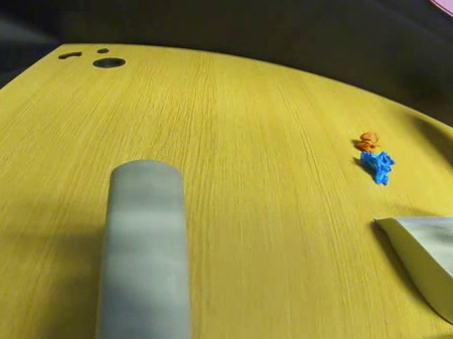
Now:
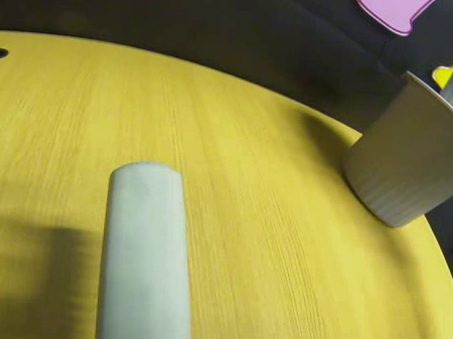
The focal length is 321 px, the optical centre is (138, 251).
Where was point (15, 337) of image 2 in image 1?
hidden
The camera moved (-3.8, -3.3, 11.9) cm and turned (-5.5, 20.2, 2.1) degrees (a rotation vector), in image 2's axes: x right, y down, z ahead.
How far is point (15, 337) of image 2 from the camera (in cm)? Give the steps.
In image 1: hidden, so can't triangulate
Depth by eye ≈ 20.6 cm
